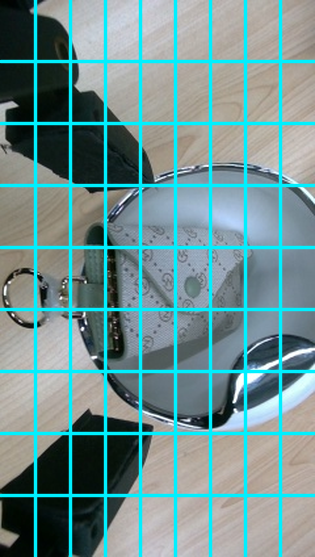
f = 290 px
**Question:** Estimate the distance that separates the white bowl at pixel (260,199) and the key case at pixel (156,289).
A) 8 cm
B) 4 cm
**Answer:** A) 8 cm

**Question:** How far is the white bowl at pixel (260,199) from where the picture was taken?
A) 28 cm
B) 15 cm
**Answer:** B) 15 cm

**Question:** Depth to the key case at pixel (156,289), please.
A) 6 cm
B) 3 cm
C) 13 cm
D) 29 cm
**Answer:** C) 13 cm

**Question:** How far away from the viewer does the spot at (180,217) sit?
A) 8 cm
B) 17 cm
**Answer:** B) 17 cm

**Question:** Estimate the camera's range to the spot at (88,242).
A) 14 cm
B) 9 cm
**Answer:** A) 14 cm

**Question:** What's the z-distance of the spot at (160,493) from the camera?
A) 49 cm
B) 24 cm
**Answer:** B) 24 cm

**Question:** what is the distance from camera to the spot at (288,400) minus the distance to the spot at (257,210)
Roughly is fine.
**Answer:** -5 cm

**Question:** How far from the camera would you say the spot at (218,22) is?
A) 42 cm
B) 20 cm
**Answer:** B) 20 cm

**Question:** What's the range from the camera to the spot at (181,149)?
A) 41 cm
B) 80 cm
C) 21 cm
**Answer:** C) 21 cm

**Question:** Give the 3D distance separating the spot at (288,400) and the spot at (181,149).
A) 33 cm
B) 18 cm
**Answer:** B) 18 cm

